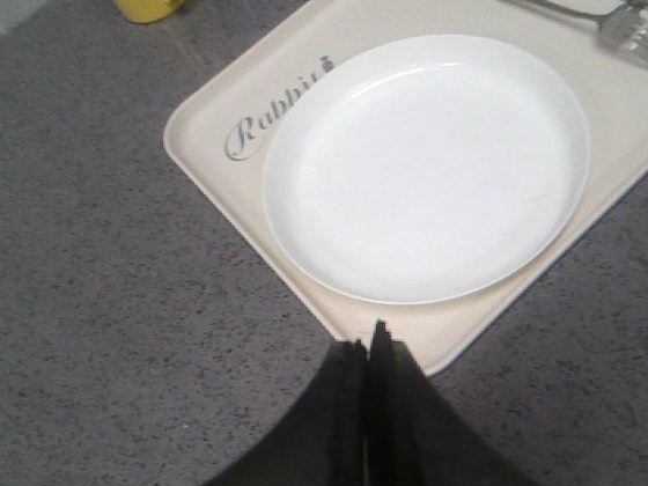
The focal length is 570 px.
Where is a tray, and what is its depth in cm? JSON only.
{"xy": [641, 110], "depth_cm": 31.9}
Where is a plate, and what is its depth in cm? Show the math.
Pixel: (428, 168)
Opposite edges: (265, 209), (588, 128)
Span in pixels = √((588 - 265)² + (209 - 128)²) = 333 px
Real span ≈ 18.3 cm
Depth = focal length · real span / span in pixels = 570 · 18.3 / 333 = 31.3 cm
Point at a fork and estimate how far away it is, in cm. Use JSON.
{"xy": [631, 35], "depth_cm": 34.1}
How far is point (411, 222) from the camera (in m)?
0.319
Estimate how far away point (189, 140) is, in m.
0.401
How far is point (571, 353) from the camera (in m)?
0.267
